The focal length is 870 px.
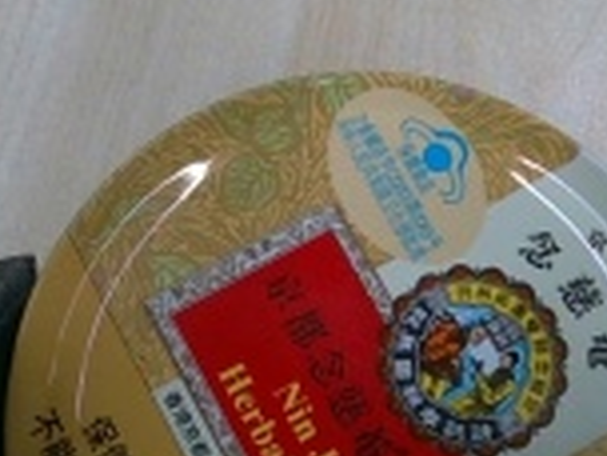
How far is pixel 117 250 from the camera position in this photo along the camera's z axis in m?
0.08

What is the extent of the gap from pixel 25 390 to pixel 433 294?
3.8 centimetres

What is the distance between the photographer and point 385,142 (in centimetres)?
8.1

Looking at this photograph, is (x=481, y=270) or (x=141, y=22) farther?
(x=141, y=22)

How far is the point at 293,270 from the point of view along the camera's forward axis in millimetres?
78

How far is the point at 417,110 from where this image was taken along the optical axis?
82mm

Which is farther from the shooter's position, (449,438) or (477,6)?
(477,6)

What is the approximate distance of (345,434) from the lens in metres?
0.08

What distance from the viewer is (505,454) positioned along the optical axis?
76mm

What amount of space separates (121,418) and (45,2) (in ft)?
0.24

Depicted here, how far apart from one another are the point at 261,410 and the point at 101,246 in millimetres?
21

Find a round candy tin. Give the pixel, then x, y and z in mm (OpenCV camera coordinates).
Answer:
[369,422], at (6, 17, 76)

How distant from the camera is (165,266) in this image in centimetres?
7.8

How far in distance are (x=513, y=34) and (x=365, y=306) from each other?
70 mm

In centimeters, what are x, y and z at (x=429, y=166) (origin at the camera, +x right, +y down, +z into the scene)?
(1.1, -0.6, 8.0)

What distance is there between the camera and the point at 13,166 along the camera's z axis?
0.395 feet

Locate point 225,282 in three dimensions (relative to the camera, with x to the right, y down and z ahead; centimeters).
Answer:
(-0.7, 0.5, 7.8)
